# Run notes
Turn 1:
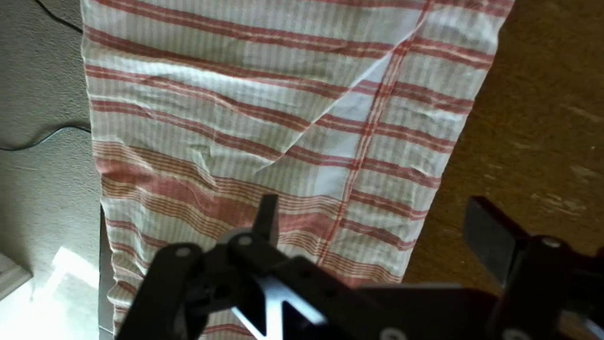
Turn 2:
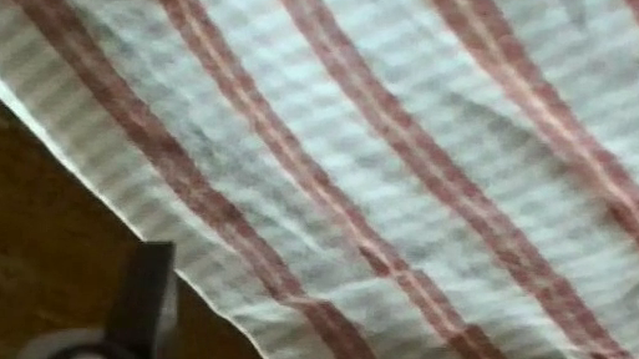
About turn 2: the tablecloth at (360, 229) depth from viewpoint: 223 mm
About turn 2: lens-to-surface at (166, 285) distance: 140 mm
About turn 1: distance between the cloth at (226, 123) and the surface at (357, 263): 157 mm
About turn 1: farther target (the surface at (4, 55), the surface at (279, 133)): the surface at (4, 55)
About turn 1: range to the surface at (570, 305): 113 mm
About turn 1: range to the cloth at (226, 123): 260 mm
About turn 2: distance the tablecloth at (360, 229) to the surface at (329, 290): 24 mm
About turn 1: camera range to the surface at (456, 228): 259 mm
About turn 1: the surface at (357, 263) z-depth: 291 mm
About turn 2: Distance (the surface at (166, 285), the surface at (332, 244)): 92 mm
